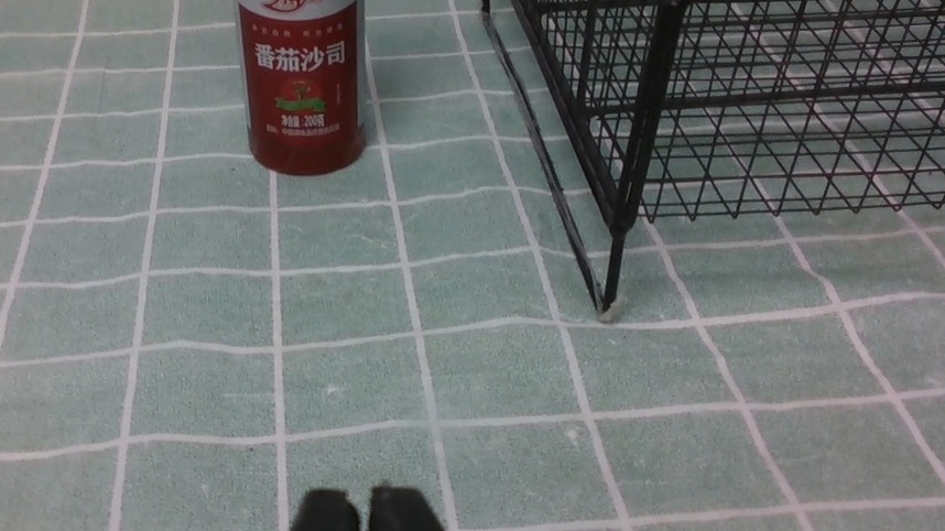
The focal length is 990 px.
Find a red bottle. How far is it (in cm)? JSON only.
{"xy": [296, 60], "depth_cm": 37.5}
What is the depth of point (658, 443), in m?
0.299
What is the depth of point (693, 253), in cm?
36.4
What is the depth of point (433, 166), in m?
0.410
